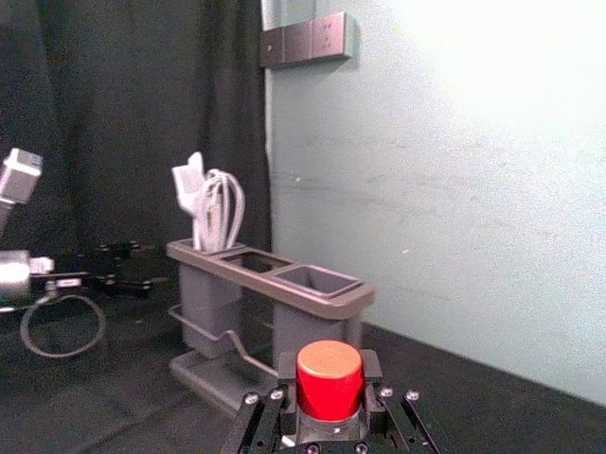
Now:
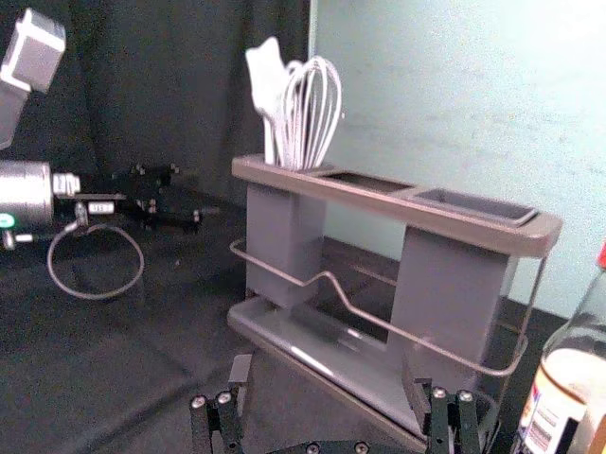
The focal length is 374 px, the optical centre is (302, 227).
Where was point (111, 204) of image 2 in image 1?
[76, 279]
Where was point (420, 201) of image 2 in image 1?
[277, 280]
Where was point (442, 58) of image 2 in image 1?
[374, 131]
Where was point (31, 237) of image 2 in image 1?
[13, 308]
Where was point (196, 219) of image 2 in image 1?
[146, 288]
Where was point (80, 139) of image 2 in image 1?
[63, 212]
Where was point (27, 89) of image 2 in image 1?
[12, 202]
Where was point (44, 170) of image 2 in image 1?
[23, 257]
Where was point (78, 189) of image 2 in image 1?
[50, 268]
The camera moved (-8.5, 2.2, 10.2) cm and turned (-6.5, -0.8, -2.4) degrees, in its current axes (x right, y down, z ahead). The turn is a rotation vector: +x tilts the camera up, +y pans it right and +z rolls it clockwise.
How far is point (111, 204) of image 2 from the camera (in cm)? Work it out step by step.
Match in image 1: (76, 279)
Lens distortion: small
Corrected for the turn = (76, 279) rotated by (6.5, 0.8, 2.4) degrees = (84, 227)
Parallax in x = 84 − 111 = -27 px
Pixels from centre = 84 − 302 = -218 px
Depth = (focal length × move right − pixels from centre × move ahead) ÷ parallax = (374 × (-8.5) − (-218) × 10.2) ÷ (-27) = (-3179 − (-2223.6)) ÷ (-27) = -955.4 ÷ (-27) = 35.4 cm
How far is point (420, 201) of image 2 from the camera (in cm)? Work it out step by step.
Match in image 1: (277, 280)
Lens distortion: small
Corrected for the turn = (277, 280) rotated by (6.5, 0.8, 2.4) degrees = (281, 236)
Parallax in x = 281 − 420 = -139 px
Pixels from centre = 281 − 302 = -21 px
Depth = (focal length × move right − pixels from centre × move ahead) ÷ parallax = (374 × (-8.5) − (-21) × 10.2) ÷ (-139) = (-3179 − (-214.2)) ÷ (-139) = -2964.8 ÷ (-139) = 21.3 cm
